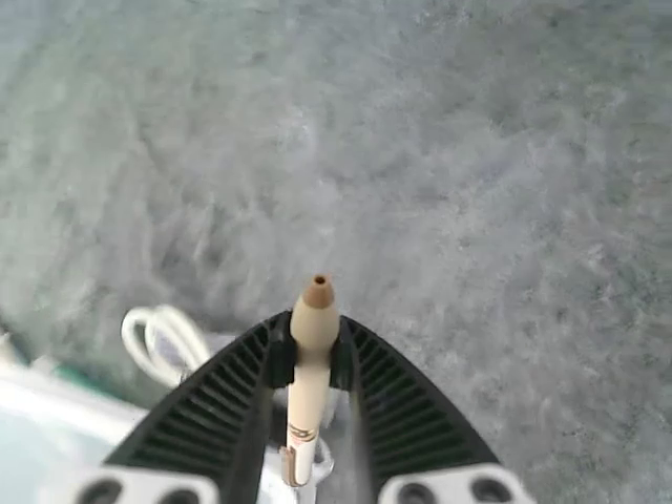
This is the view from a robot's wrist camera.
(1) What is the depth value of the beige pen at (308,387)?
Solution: The beige pen at (308,387) is at a depth of 13.7 centimeters.
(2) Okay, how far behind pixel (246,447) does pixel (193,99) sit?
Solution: Subtracting the depth of pixel (246,447) from that of pixel (193,99) gives 16.7 centimeters.
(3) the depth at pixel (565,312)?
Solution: The depth at pixel (565,312) is 23.4 centimeters.
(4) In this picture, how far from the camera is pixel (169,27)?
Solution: The distance between the lens and pixel (169,27) is 25.3 centimeters.
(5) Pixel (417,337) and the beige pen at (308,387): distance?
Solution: The direct distance between pixel (417,337) and the beige pen at (308,387) works out to 12.2 centimeters.
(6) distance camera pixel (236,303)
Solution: Pixel (236,303) appears at a camera distance of 26.3 centimeters.
